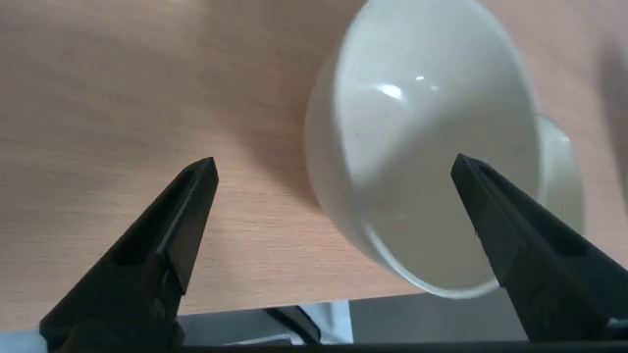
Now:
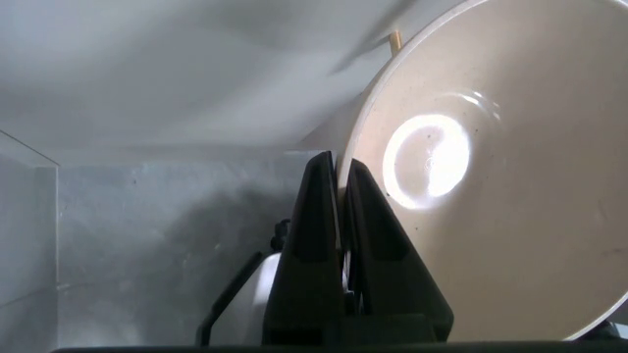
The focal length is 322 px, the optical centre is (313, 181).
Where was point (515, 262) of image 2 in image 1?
out of view
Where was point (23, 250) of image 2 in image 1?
out of view
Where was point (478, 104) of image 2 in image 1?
out of view
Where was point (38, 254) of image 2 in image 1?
out of view
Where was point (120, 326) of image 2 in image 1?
out of view
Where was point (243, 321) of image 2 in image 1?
out of view
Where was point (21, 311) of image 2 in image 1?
out of view
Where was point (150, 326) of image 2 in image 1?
out of view
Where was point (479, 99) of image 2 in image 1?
out of view
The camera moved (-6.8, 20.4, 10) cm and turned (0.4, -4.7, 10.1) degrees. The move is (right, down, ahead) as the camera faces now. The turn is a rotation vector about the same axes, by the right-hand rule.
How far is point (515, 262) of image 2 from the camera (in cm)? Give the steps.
In image 1: out of view, so can't triangulate
Depth ≈ 17.6 cm
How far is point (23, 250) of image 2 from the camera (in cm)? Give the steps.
In image 1: out of view, so can't triangulate
Depth ≈ 49.0 cm
